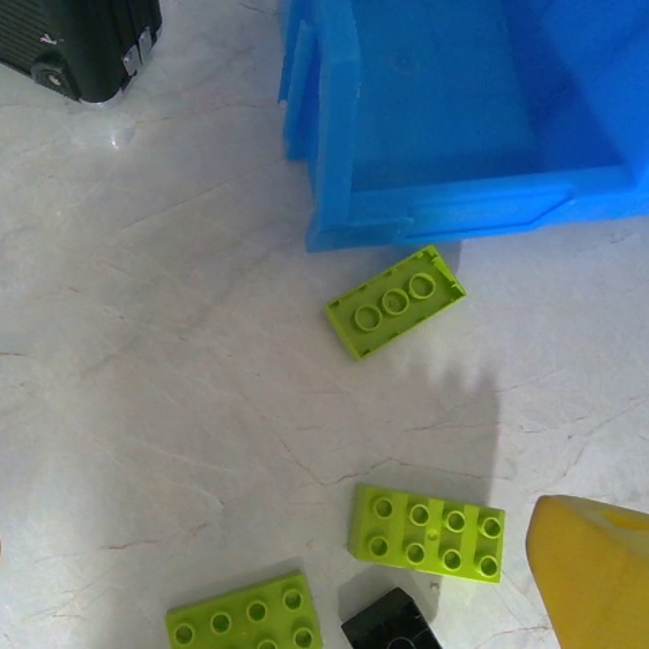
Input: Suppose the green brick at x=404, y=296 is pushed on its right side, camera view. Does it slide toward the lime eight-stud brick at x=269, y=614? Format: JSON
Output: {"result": "yes"}
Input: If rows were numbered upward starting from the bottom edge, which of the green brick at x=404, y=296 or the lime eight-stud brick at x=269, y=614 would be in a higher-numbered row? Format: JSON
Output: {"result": "the green brick"}
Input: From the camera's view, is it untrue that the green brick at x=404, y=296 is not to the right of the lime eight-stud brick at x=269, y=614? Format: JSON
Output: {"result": "yes"}
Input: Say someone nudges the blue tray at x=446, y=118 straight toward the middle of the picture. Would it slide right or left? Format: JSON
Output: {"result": "left"}
